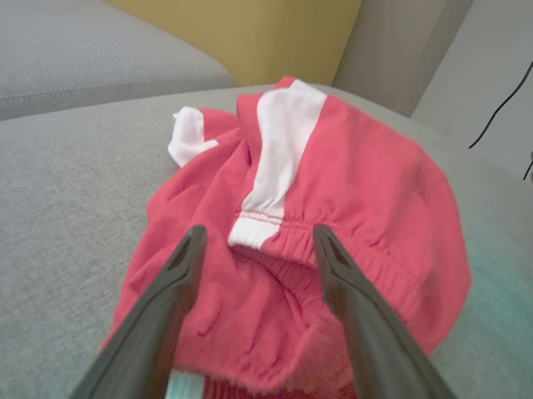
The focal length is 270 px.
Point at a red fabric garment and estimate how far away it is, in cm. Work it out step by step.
Pixel: (295, 164)
Edge pixels: (151, 198), (466, 294)
Size in the image = √((466 − 151)² + (294 − 198)²) = 329 px
Real size ≈ 16.5 cm
Distance = focal length × real size ÷ size in the image = 270 × 16.5 ÷ 329 = 13.5 cm
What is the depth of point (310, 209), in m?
0.12
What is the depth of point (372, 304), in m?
0.07
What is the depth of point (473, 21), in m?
0.68
